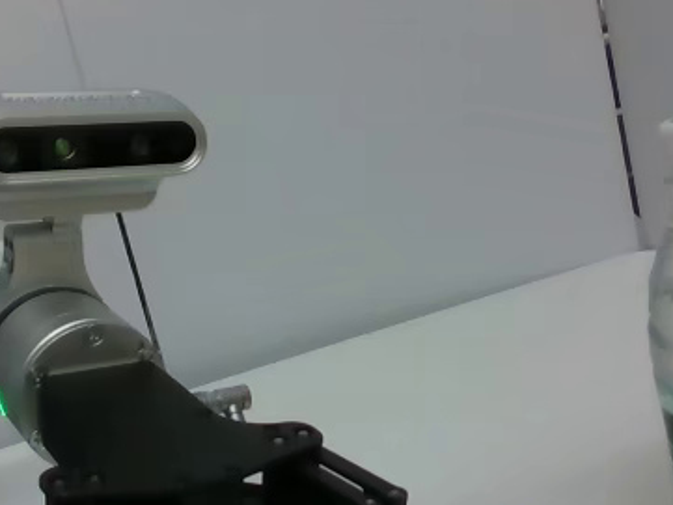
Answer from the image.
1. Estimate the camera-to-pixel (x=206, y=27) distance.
831 millimeters.
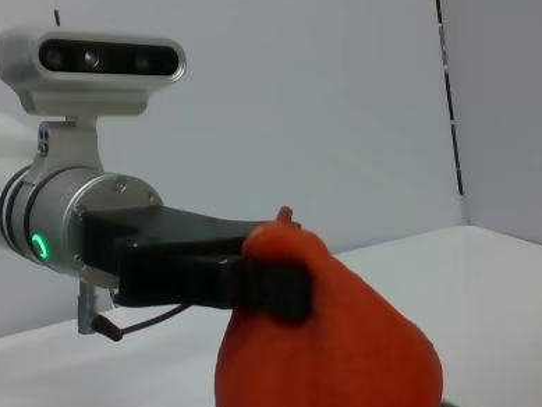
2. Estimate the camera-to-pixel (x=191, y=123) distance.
868 millimeters.
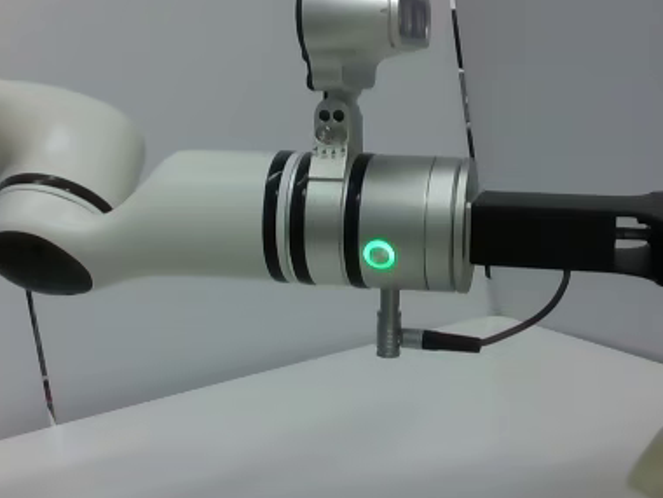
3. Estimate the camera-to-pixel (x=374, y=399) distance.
789 millimeters.
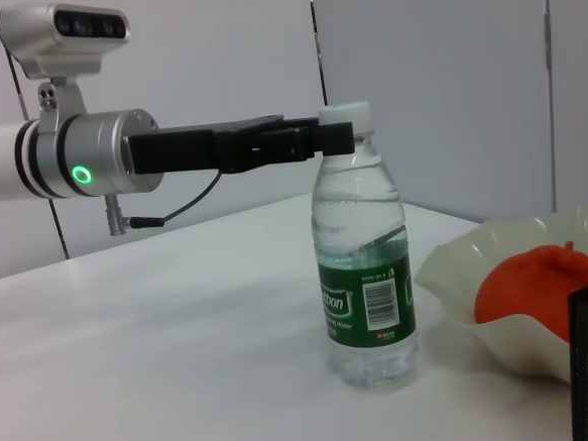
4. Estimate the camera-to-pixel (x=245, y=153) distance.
356 millimeters.
